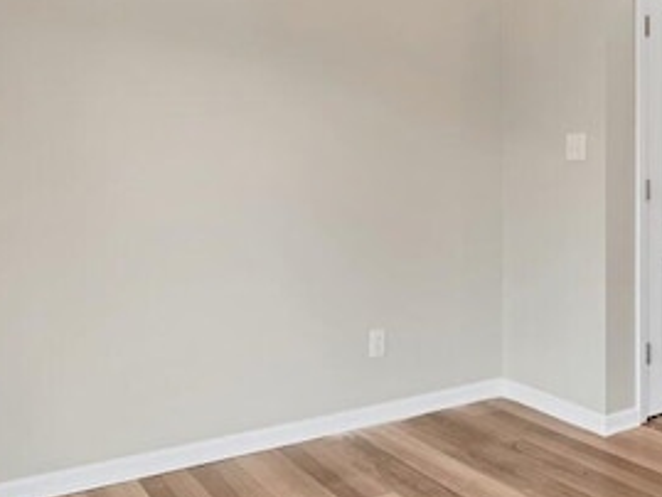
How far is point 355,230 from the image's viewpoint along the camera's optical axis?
11.8ft

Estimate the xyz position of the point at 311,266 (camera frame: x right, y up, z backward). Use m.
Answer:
(-0.07, -0.07, -3.52)

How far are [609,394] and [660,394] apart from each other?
36 cm

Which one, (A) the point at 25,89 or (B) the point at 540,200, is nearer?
(A) the point at 25,89

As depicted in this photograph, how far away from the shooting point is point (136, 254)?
320 centimetres

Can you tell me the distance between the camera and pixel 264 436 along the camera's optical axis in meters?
3.51

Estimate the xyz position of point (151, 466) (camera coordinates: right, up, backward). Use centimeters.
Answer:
(-66, -82, -332)

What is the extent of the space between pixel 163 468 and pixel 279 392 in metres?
0.52

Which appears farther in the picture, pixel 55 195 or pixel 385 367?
pixel 385 367

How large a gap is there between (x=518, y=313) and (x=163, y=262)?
174 centimetres

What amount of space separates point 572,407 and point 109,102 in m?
2.38

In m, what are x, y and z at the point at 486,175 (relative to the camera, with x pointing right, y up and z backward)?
(0.79, 0.37, -3.89)

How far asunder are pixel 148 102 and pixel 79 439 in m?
1.28

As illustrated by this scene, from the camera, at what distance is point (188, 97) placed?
3.22 m

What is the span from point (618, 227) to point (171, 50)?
2.04 m

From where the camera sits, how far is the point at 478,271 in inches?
154

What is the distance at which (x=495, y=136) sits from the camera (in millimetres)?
3904

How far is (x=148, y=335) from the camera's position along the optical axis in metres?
3.27

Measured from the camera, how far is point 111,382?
3235 mm

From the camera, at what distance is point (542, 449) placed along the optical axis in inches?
130

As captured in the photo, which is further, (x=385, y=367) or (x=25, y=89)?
(x=385, y=367)
